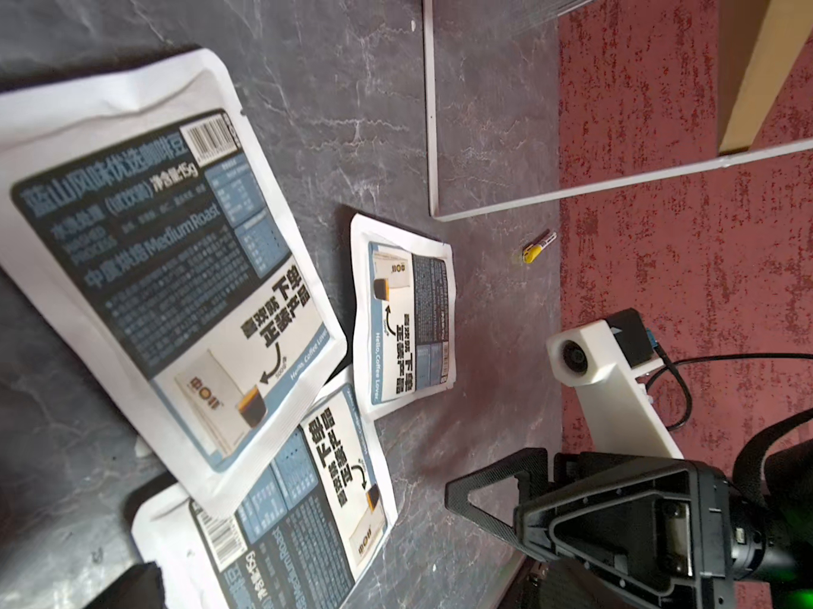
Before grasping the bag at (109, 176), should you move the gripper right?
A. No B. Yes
A
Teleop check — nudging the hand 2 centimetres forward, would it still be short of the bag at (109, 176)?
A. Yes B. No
A
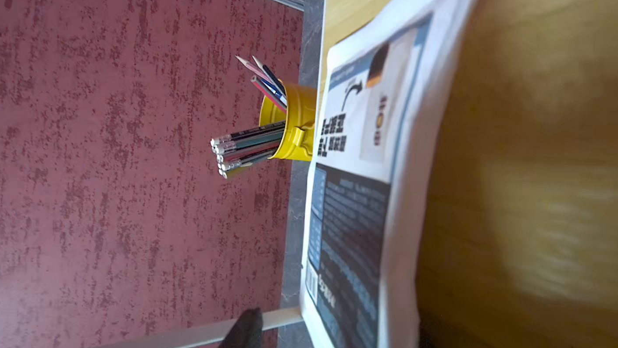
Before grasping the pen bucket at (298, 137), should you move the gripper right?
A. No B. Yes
A
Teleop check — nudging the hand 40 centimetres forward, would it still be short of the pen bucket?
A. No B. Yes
A
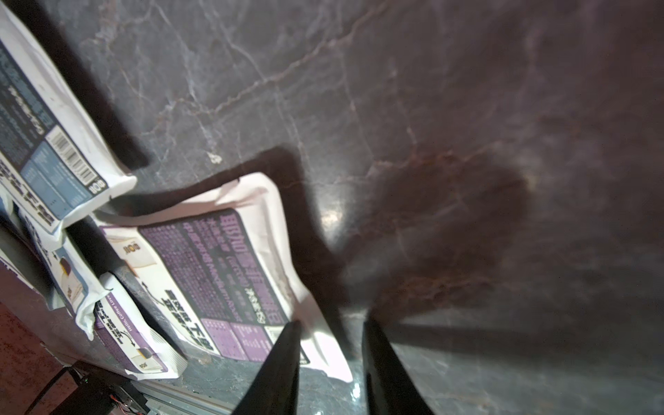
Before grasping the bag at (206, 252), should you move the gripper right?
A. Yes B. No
B
